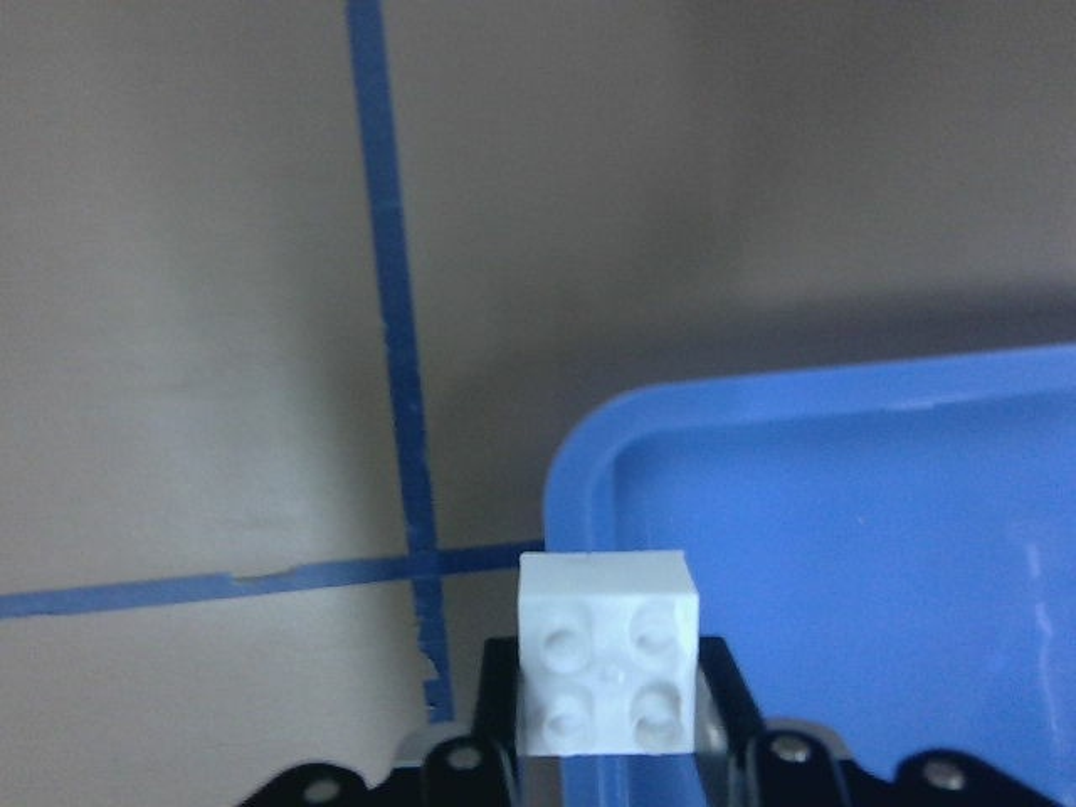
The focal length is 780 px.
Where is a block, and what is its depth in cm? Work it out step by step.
Position in the image: (607, 617)
Endpoints: (608, 553), (608, 752)
Size in pixels = 752 - 553 = 199 px
Real size: about 3.6 cm
Depth = focal length * real size / size in pixels = 780 * 3.6 / 199 = 14.1 cm
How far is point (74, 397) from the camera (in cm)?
23.6
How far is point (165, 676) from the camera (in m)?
0.26
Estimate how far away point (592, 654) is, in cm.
14.0
